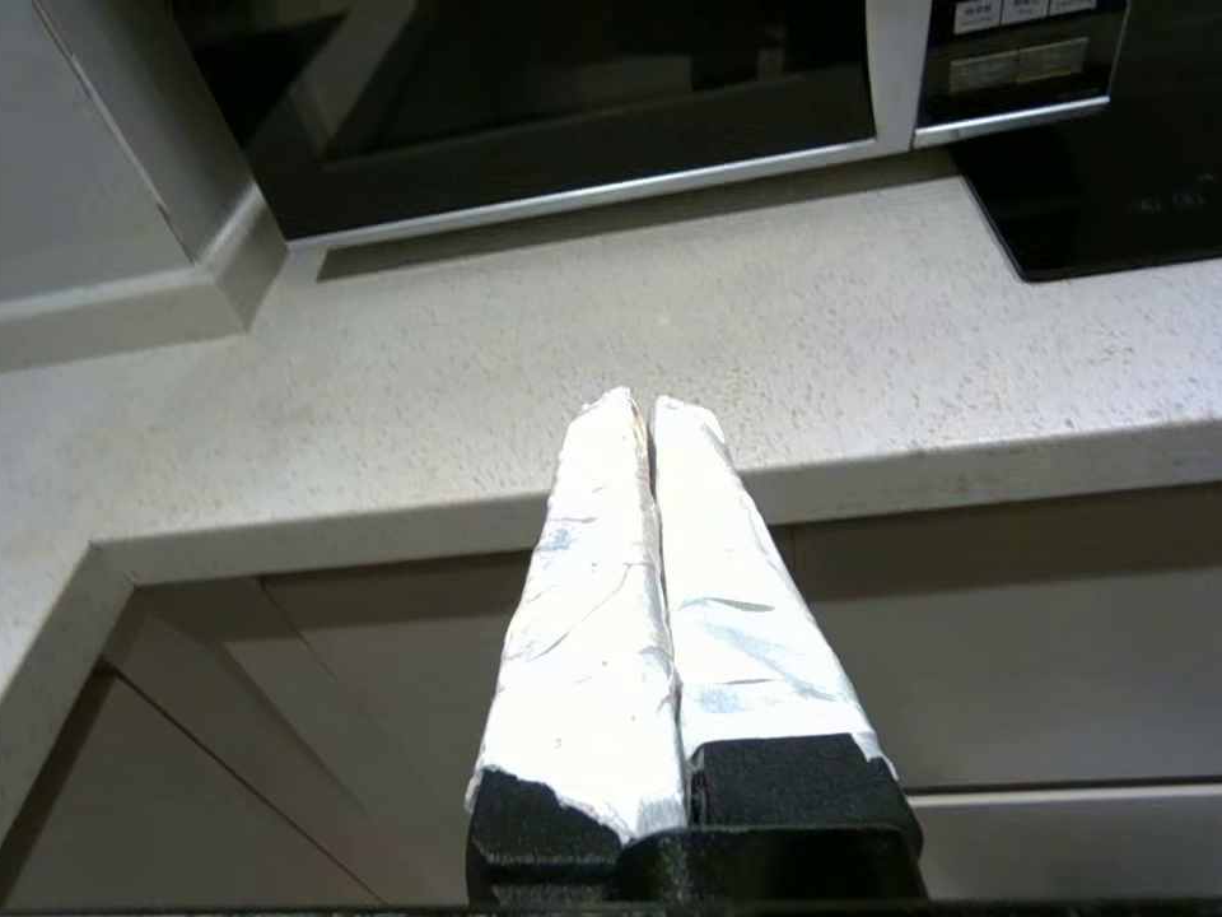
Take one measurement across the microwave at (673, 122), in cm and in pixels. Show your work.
True span ≈ 46.2 cm
Edge pixels: (228, 122), (1040, 122)
Apparent span = 1040 − 228 = 812 px
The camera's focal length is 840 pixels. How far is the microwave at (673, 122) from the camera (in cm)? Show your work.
Depth = focal length × true span ÷ apparent span = 840 × 46.2 ÷ 812 = 47.8 cm
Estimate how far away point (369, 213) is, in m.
0.53
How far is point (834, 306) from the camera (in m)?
0.42
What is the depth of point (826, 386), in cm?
38.5
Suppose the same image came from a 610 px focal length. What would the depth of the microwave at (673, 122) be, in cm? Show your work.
Depth = focal length × true span ÷ apparent span = 610 × 46.2 ÷ 812 = 34.7 cm
